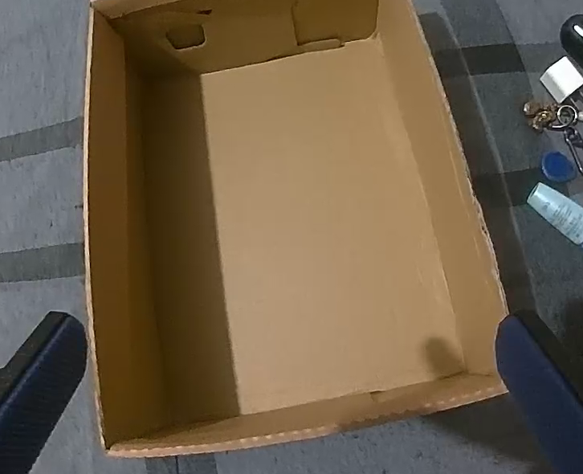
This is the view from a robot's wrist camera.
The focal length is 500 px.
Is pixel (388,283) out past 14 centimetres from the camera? Yep
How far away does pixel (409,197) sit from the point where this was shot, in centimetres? 36.6 centimetres or so.
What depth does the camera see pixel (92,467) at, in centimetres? Around 33.2 centimetres.
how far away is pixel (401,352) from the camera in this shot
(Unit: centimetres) That's 34.0 centimetres.
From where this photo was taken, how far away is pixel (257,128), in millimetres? The depth is 390 millimetres.
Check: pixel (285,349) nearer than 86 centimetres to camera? Yep
